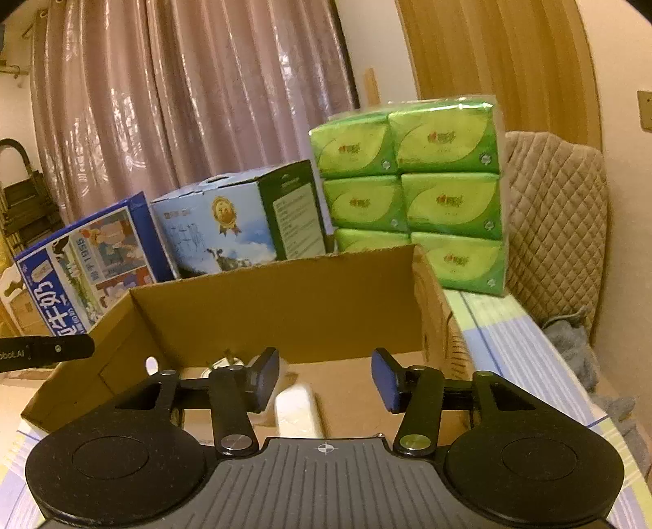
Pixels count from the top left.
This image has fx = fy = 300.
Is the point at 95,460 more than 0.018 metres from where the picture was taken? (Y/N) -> Y
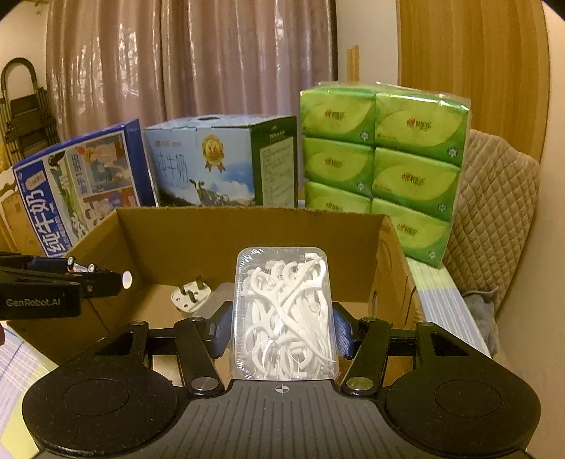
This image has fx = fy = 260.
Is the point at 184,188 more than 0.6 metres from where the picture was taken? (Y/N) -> N
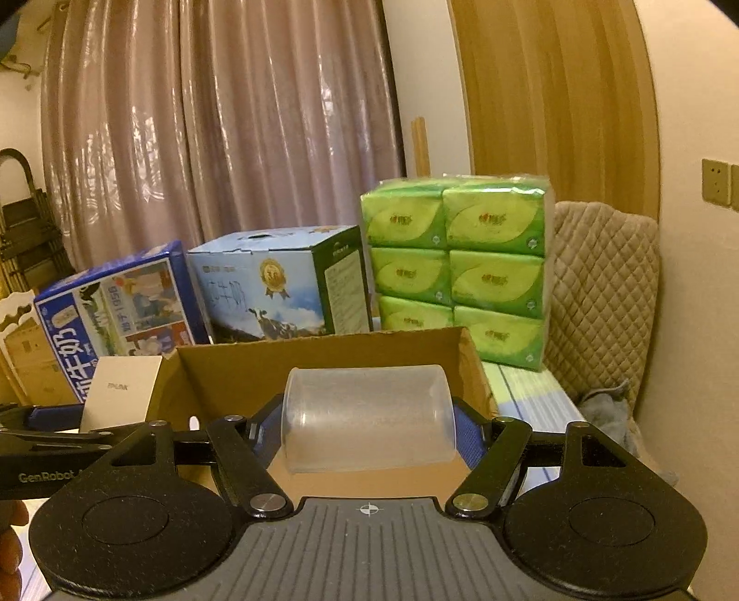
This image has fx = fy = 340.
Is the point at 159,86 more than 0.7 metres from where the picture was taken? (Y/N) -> Y
